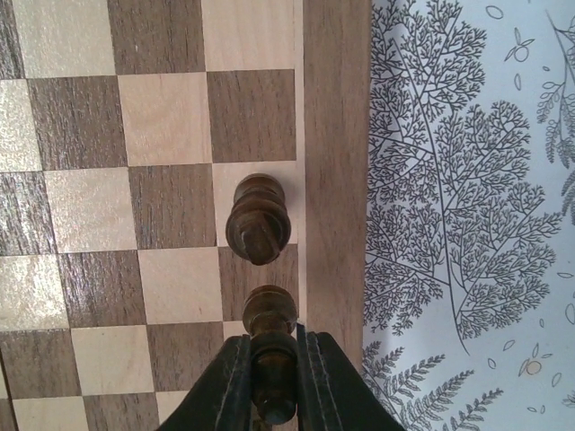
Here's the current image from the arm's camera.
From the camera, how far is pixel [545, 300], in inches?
7.3 in, roughly.
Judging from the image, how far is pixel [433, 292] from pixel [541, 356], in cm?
About 6.7 cm.
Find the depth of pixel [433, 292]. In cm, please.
That's 18.0 cm.
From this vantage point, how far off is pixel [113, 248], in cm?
It's roughly 14.0 cm from the lens.
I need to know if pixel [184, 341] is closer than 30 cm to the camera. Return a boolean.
True
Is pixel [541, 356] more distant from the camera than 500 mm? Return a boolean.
False
